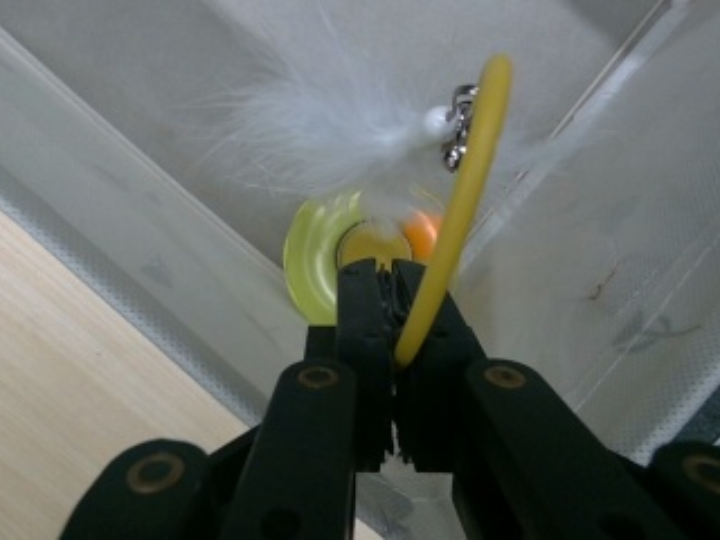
Which one's nearer, the white feather located at 327,129 or point 478,408?
Closer: point 478,408
Which one's nearer, point 194,79 or point 676,86?
Closer: point 676,86
Which one's nearer, point 192,50 or point 633,340?
Closer: point 633,340
Which one's nearer, point 664,370 or point 599,138?
Closer: point 664,370
